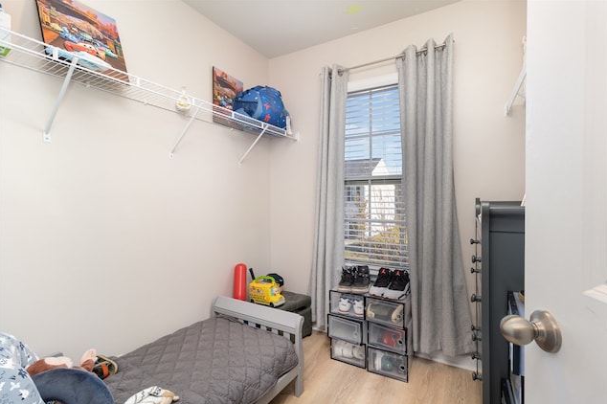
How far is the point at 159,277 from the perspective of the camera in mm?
1922

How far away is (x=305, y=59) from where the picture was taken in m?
2.78

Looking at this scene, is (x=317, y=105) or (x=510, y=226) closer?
(x=510, y=226)

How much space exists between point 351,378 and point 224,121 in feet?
7.22

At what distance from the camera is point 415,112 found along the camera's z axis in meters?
2.21

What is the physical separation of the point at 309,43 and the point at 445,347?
109 inches

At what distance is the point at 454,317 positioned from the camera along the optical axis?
2.06 metres

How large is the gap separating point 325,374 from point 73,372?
5.36ft

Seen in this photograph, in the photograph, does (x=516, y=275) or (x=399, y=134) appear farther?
(x=399, y=134)

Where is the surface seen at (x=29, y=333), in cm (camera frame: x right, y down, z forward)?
(-130, 62, 135)

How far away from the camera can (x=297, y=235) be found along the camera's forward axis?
2.84 m

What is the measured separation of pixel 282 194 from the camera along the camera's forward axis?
9.56 feet

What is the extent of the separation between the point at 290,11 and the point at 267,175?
1430mm

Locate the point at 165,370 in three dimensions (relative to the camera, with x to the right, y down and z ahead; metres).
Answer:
(-0.73, 0.89, 1.50)

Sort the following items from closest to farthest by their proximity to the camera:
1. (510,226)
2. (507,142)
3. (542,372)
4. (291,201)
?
(542,372) < (510,226) < (507,142) < (291,201)

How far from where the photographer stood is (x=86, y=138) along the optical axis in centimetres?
157

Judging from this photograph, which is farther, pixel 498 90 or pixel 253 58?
pixel 253 58

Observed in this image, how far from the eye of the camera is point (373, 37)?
2.45m

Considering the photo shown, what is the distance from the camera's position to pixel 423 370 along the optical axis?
2.12 m

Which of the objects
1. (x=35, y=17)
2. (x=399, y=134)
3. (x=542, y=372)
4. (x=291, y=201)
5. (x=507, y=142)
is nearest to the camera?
(x=542, y=372)

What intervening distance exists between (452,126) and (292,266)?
186cm

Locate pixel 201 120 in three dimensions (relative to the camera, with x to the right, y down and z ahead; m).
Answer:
(-0.79, -0.63, 2.21)

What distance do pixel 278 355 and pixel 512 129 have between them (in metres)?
2.15
